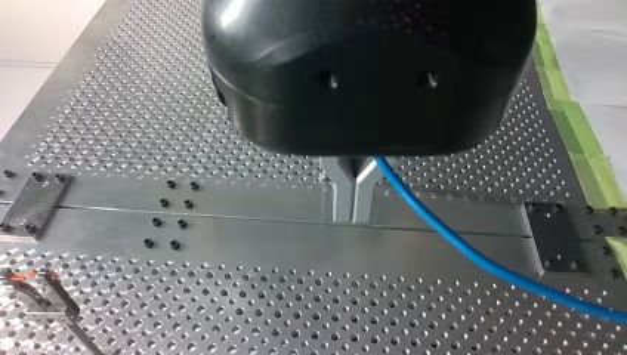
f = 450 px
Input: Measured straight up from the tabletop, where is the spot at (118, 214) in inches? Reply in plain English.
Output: Measured up from the tabletop, the spot at (118, 214) is at 0.0in.
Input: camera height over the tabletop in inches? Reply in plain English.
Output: The lens's height over the tabletop is 17.3in.
